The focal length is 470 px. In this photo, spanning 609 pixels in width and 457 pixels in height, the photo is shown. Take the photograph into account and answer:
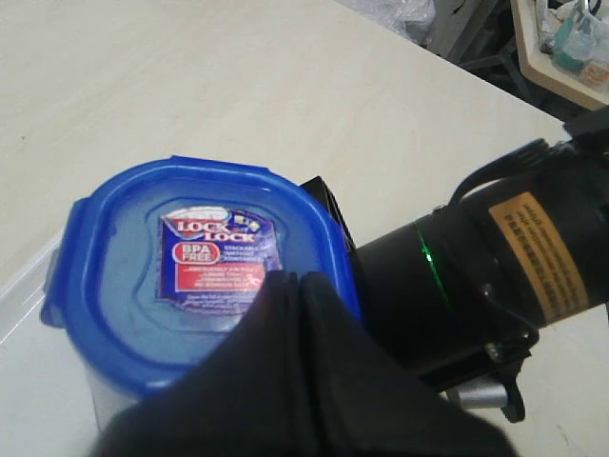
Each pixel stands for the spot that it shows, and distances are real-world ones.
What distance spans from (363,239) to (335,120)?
0.481ft

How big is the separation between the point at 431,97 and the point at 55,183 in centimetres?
42.4

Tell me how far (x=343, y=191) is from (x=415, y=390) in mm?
349

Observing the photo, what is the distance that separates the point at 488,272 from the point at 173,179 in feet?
0.368

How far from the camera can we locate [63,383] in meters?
0.249

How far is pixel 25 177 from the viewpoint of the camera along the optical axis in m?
0.318

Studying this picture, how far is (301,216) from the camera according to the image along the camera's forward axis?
6.58 inches

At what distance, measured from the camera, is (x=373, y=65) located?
57.3 centimetres

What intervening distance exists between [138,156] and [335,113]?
0.209 metres

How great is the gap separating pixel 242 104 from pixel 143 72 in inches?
3.59

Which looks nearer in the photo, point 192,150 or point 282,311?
point 282,311

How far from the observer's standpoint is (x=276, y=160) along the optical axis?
1.345ft

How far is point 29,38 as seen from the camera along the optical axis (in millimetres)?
402

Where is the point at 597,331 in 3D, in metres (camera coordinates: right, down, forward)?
(0.255, 0.108, 0.410)

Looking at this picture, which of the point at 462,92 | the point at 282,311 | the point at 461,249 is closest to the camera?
the point at 282,311

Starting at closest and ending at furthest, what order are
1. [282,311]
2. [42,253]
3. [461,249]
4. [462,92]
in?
[282,311], [461,249], [42,253], [462,92]

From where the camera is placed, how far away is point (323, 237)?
0.530 feet

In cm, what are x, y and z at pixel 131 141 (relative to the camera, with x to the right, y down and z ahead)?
(-13.4, -5.2, 36.9)

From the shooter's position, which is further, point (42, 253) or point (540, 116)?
point (540, 116)

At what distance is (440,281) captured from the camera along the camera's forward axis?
0.166m

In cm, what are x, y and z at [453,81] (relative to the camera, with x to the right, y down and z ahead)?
(19.7, -16.4, 61.4)

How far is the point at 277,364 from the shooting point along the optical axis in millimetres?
75

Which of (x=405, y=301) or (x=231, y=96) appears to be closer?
(x=405, y=301)
